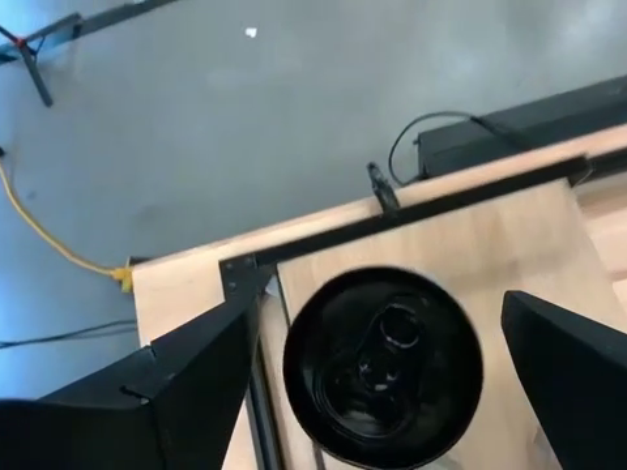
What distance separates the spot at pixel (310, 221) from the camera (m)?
0.439 metres
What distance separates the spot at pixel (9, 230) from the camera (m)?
1.656 metres
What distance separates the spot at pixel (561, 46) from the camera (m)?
1.285 metres
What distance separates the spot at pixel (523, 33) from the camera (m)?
1.324 metres
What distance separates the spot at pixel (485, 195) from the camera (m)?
0.265 metres
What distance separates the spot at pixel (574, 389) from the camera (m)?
0.075 metres
